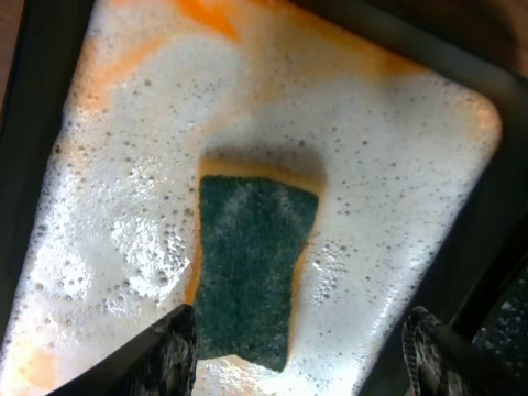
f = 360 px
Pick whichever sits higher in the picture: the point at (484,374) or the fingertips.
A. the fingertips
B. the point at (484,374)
A. the fingertips

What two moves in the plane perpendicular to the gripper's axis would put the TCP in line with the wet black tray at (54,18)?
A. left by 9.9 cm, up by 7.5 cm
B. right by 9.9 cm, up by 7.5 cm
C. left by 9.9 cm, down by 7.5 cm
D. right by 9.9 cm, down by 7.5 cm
A. left by 9.9 cm, up by 7.5 cm

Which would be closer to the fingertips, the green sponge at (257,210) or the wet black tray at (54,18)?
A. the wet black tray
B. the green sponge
B. the green sponge

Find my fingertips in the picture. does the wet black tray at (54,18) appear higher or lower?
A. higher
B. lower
A. higher

